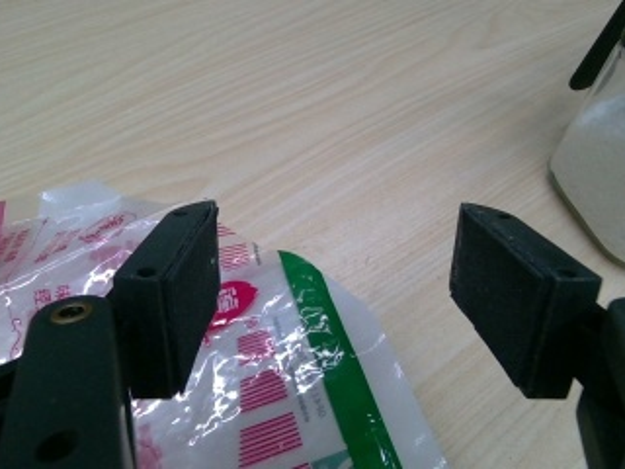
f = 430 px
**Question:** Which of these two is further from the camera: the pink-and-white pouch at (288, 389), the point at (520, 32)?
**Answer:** point at (520, 32)

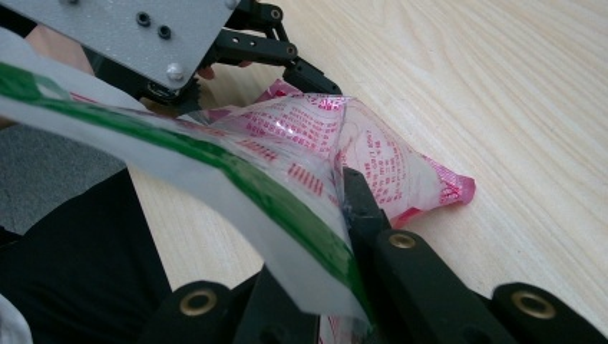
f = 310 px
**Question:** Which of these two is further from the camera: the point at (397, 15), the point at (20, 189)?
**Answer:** point at (20, 189)

